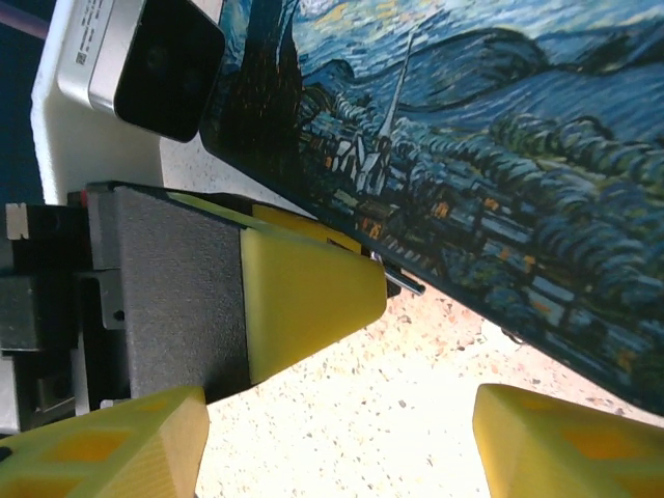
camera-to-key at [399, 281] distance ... 14 cm
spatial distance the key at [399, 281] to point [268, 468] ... 17 cm
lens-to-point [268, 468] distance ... 25 cm
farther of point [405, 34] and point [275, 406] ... point [275, 406]
